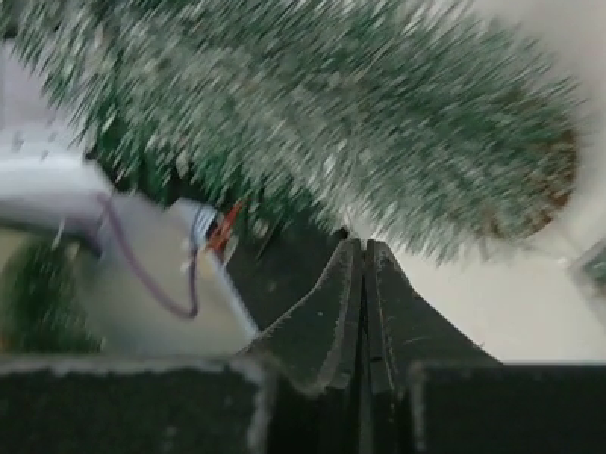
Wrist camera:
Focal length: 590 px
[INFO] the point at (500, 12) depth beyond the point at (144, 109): 0.160 metres
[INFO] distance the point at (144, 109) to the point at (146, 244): 0.569 metres
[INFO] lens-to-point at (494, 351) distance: 0.349 metres
